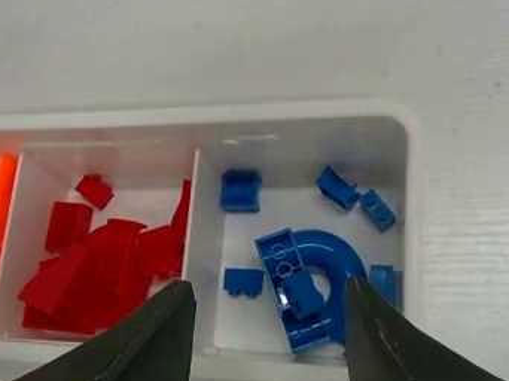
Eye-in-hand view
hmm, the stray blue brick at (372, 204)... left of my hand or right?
Right
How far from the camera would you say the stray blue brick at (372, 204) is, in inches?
9.7 in
